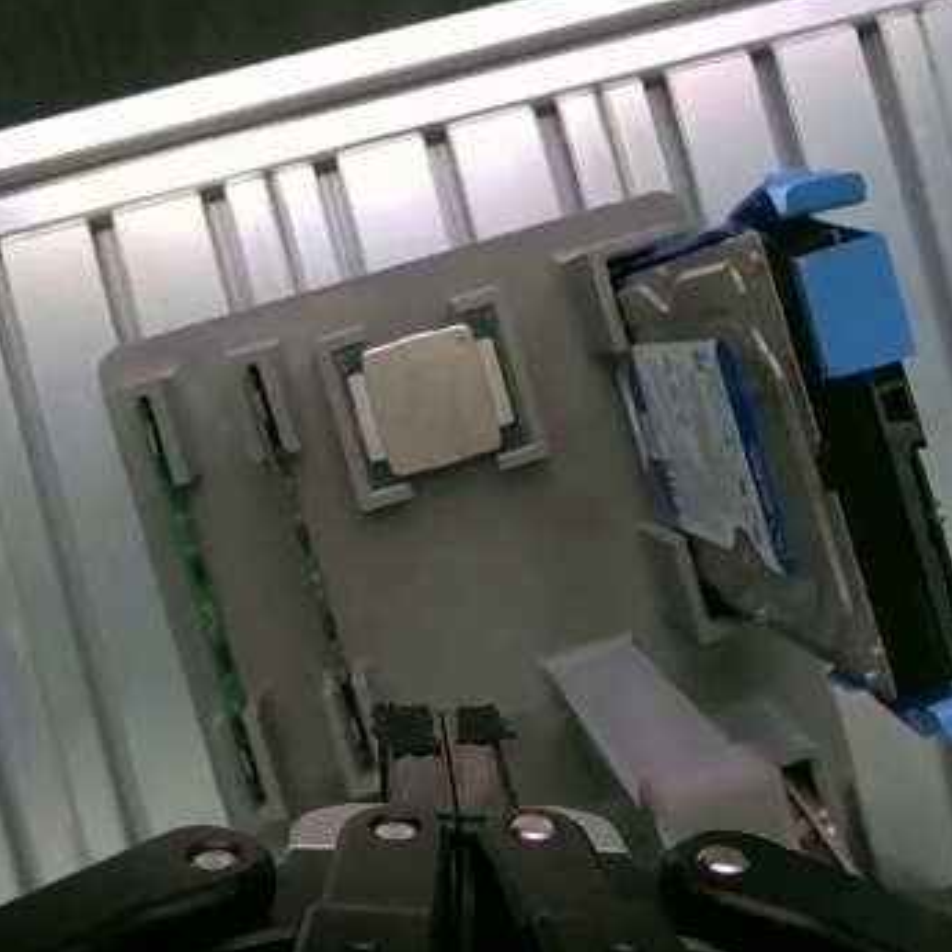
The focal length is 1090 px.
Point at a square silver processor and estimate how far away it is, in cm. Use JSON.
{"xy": [429, 401], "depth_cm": 35.4}
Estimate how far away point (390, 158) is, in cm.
37.8
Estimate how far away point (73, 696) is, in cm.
36.9
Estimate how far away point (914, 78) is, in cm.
38.5
